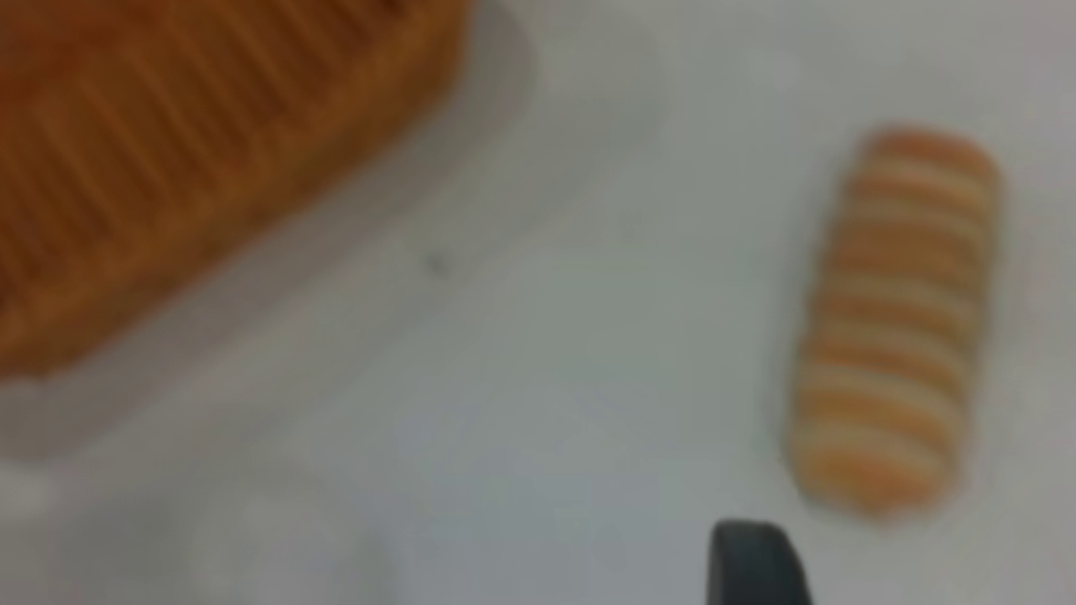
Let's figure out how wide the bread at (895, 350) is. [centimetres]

Looks like 5.9 centimetres.

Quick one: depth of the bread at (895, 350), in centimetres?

Approximately 39.5 centimetres.

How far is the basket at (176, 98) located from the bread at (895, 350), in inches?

roughly 12.8 inches

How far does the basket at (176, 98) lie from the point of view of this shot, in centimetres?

Its depth is about 52.0 centimetres.

